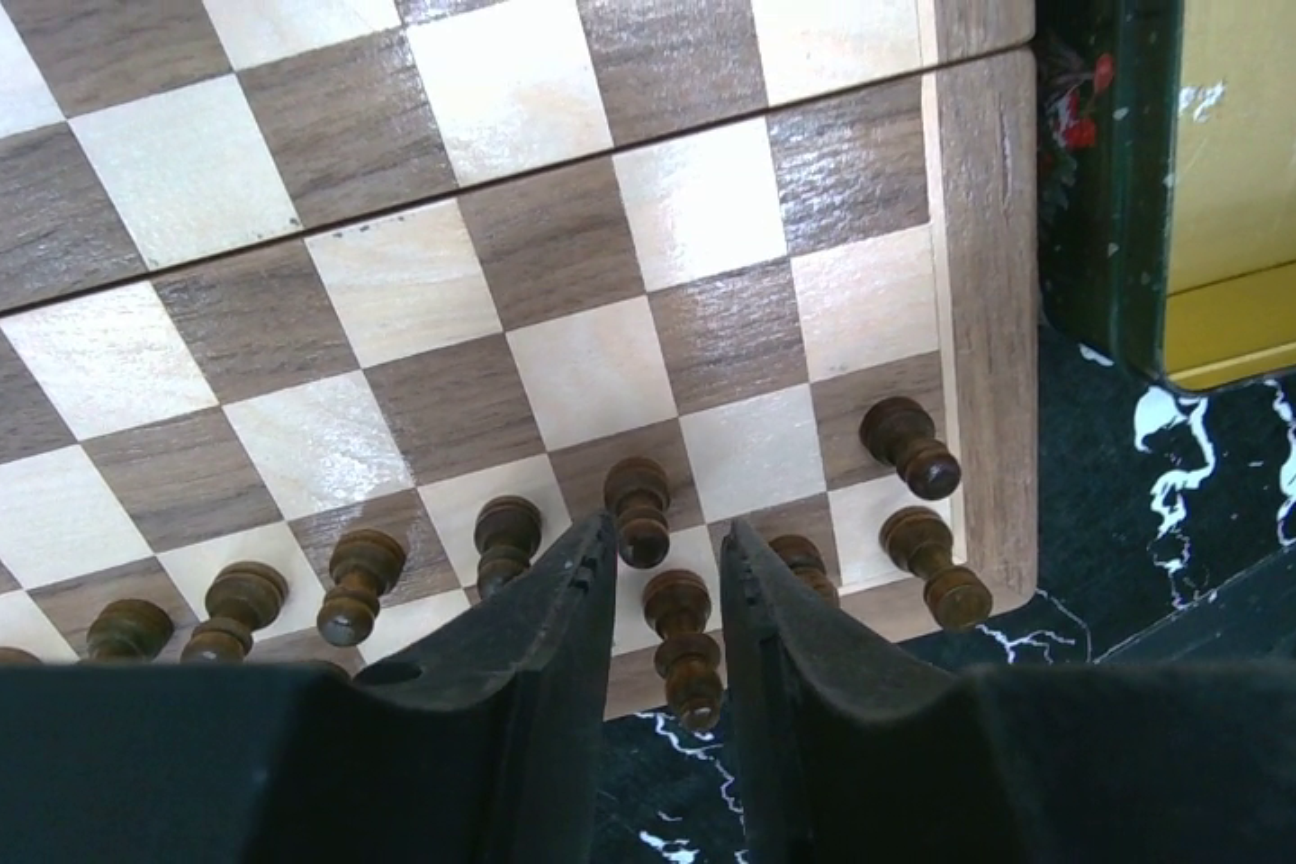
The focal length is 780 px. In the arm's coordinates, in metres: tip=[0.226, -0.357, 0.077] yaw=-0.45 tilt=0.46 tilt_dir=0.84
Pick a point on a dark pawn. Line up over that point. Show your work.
Dark pawn: at (900, 440)
Spot straight below the gripper: (648, 461)
Gap right in the picture ≈ 0.055 m
Gap up in the picture ≈ 0.006 m
Picture right, in the arm's axes = (cos(yaw), sin(yaw)) = (cos(-0.45), sin(-0.45)) = (0.900, -0.435)
Picture up, in the arm's axes = (-sin(yaw), cos(yaw)) = (0.435, 0.900)
Move = gap right · picture right + gap up · picture up = 0.055 · (0.900, -0.435) + 0.006 · (0.435, 0.900) = (0.052, -0.019) m
Goal = tip + move = (0.226, -0.357) + (0.052, -0.019) = (0.278, -0.376) m
Length of the move = √(0.052² + (-0.019)²) = 0.055 m
Lined up already (within 0.02 m)? 0.055 ≥ 0.02, so no
